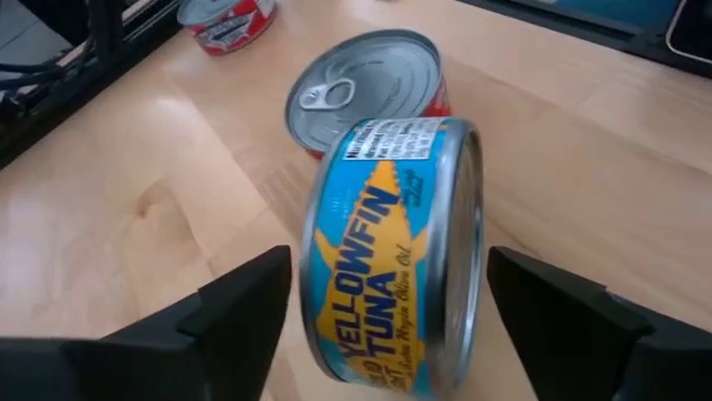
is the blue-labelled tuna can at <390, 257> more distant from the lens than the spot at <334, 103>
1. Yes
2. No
2
